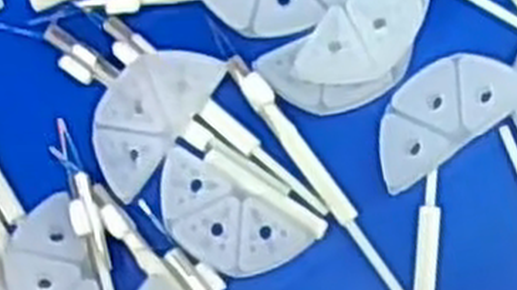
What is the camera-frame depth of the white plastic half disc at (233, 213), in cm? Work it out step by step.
Edges: (164, 161), (302, 254)
Real span parallel to the image plane ≈ 3.9 cm
Span in pixels = √((302 - 164)² + (254 - 161)²) = 166 px
Focal length ≈ 1110 px
Distance from the camera = focal length × real span / span in pixels = 1110 × 3.9 / 166 = 26.1 cm
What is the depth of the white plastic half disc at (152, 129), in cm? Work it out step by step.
Edges: (216, 58), (114, 194)
Real span parallel to the image plane ≈ 4.0 cm
Span in pixels = √((216 - 114)² + (194 - 58)²) = 170 px
Distance from the camera = focal length × real span / span in pixels = 1110 × 4.0 / 170 = 26.1 cm
